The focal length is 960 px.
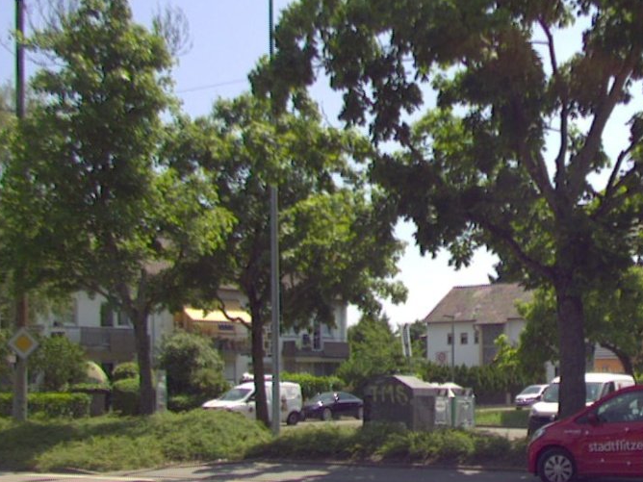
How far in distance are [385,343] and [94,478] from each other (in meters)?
38.4

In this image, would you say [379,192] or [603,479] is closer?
[603,479]

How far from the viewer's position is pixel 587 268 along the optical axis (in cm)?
1613

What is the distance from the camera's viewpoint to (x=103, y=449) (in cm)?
1922

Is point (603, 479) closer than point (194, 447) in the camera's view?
Yes

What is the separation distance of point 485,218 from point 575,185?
1695 millimetres

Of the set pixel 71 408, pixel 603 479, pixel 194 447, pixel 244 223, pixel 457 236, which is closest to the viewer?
pixel 603 479

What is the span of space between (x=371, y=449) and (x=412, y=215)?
4691 millimetres

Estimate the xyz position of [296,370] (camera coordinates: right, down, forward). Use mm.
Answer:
(-1387, 7623, 58371)

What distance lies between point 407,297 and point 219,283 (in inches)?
230

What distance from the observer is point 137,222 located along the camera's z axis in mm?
23420

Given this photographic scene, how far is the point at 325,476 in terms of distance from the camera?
16.8 m

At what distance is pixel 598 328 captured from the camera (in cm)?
3770

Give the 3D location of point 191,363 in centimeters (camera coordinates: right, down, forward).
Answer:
(-622, 581, 4755)

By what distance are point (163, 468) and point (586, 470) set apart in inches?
359

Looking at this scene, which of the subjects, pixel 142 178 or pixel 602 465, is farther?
pixel 142 178

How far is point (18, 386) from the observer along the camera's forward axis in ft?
132

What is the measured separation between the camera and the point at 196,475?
1783 cm

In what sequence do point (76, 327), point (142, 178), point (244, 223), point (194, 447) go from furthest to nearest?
point (76, 327) → point (244, 223) → point (142, 178) → point (194, 447)

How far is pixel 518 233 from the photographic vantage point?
57.9ft

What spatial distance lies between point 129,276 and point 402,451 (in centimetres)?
822

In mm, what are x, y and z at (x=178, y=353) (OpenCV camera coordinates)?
(-6801, 5384, 47728)

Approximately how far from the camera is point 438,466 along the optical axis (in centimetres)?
1647
